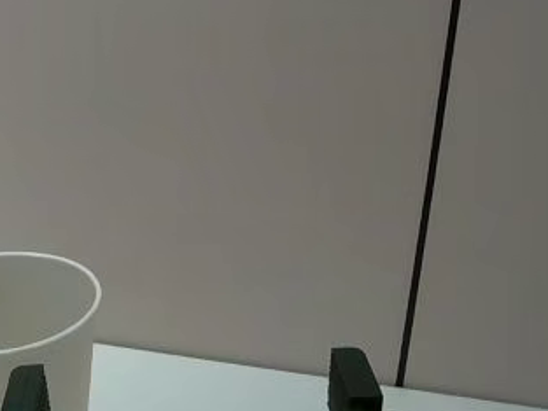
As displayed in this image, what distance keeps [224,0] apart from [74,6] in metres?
0.085

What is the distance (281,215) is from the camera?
410mm

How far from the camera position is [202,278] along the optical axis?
17.05 inches

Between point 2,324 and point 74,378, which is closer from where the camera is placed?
point 74,378

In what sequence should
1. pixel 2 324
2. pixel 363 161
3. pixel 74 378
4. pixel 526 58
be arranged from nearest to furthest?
1. pixel 74 378
2. pixel 2 324
3. pixel 526 58
4. pixel 363 161

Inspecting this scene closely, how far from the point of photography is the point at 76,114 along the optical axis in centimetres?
39.6

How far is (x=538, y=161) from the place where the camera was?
15.08 inches

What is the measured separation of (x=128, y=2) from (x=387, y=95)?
148 millimetres

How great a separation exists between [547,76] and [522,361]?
17.2 centimetres

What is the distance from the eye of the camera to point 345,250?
16.37 inches

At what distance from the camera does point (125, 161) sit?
0.406 metres

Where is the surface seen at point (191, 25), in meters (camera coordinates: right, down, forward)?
(-0.045, -0.098, 0.368)

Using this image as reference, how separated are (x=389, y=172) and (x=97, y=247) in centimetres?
18.5

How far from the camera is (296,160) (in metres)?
0.396

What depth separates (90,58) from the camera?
381 mm

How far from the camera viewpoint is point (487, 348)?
17.03 inches

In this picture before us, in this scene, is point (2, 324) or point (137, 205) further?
point (137, 205)

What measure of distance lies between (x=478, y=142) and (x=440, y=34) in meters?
0.062

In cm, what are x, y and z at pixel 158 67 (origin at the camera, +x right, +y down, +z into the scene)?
(-6.5, -7.8, 38.0)

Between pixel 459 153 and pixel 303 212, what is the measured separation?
9.1cm

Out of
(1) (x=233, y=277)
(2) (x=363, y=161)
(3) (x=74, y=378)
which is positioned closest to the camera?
(3) (x=74, y=378)

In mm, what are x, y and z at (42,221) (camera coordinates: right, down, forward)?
(-148, 10, 428)

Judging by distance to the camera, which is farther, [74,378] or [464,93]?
[464,93]
